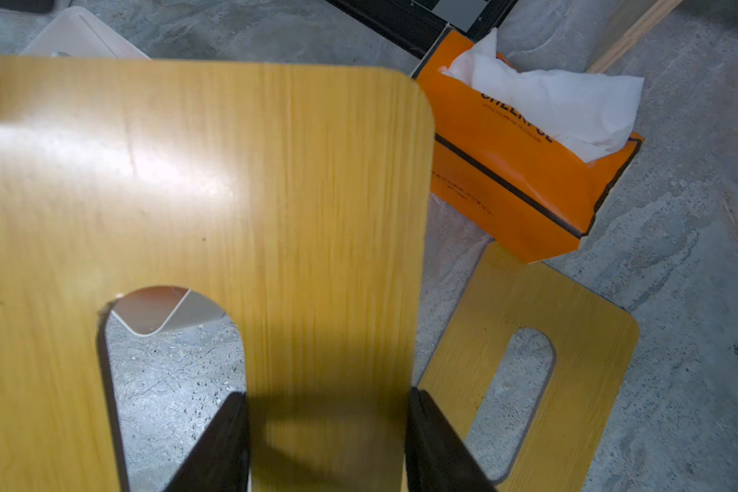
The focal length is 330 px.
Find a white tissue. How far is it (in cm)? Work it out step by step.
Location: (580, 107)
Endpoints: (451, 65), (633, 126)
Apparent span = sqrt((633 - 451)^2 + (126 - 65)^2) = 192 px
Physical span ≈ 12.4 cm
Distance = focal length * physical span / apparent span = 330 * 12.4 / 192 = 21.3 cm
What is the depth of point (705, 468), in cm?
24.5
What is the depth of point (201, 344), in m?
0.28
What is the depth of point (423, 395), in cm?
8.0
